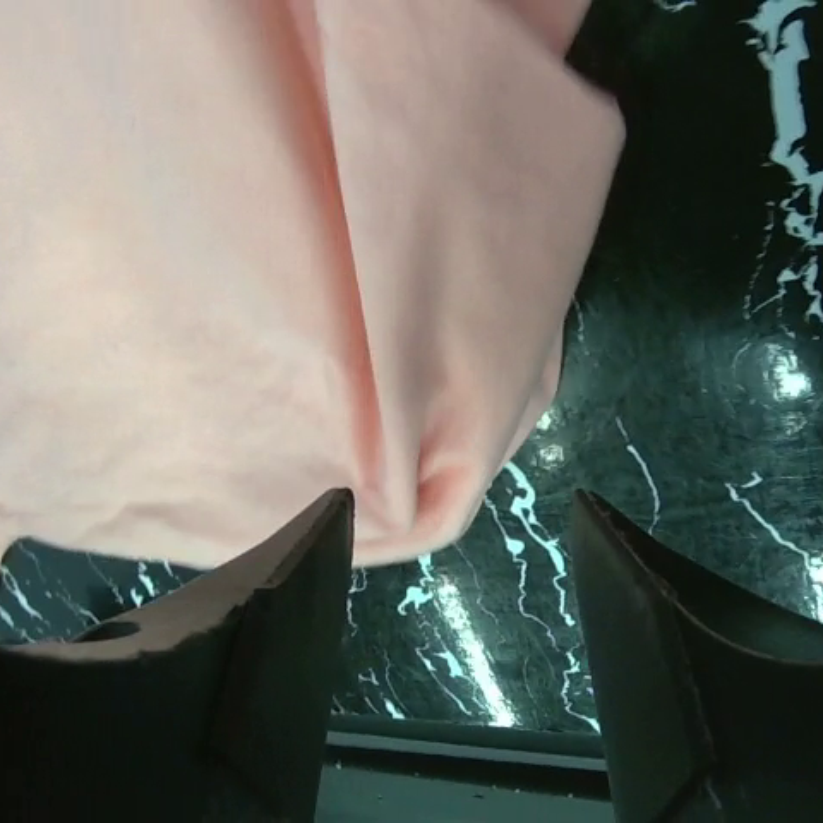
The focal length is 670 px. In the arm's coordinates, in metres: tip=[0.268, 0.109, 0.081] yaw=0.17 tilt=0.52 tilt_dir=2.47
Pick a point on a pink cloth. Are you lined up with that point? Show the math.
Pink cloth: pixel (249, 252)
Spot straight below the gripper: (539, 388)
Gap right in the image ≈ -0.093 m
Gap up in the image ≈ 0.035 m
Image right, in the arm's axes = (cos(yaw), sin(yaw)) = (cos(0.17), sin(0.17)) = (0.986, 0.169)
Image up, in the arm's axes = (-sin(yaw), cos(yaw)) = (-0.169, 0.986)
Move = gap right · image right + gap up · image up = -0.093 · (0.986, 0.169) + 0.035 · (-0.169, 0.986) = (-0.098, 0.019) m
Goal = tip + move = (0.268, 0.109) + (-0.098, 0.019) = (0.170, 0.128) m
Distance to move = √((-0.098)² + 0.019²) = 0.100 m
Lined up (within 0.02 m)? 0.100 ≥ 0.02, so no
